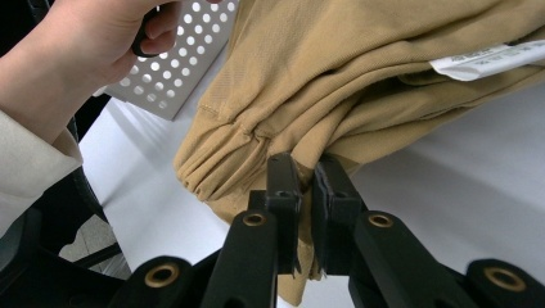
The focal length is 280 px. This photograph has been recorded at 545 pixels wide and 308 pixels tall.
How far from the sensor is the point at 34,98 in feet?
0.592

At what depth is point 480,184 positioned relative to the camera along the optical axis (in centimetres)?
15.3

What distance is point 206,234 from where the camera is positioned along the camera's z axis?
24.3 centimetres

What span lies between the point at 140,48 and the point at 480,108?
22.7 cm

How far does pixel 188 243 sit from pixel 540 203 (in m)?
0.243

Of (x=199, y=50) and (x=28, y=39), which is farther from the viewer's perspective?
(x=199, y=50)

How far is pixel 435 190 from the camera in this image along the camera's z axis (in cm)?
16.3

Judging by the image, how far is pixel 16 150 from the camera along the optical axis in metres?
0.182

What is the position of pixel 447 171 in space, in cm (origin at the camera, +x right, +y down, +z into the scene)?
(10.3, 1.0, 16.3)

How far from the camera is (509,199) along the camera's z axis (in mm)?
144

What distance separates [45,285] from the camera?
1.111 feet

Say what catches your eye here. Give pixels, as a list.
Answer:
- white label (489, 59)
- gathered waistband (225, 159)

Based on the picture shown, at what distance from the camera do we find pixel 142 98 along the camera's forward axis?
0.293 meters

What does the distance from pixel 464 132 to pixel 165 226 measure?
260 millimetres

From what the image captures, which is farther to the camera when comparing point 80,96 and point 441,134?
point 80,96

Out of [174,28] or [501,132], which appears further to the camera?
[174,28]

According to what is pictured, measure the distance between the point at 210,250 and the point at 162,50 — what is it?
0.164 m

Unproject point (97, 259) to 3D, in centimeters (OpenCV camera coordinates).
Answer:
(-77.8, 47.3, 123.3)
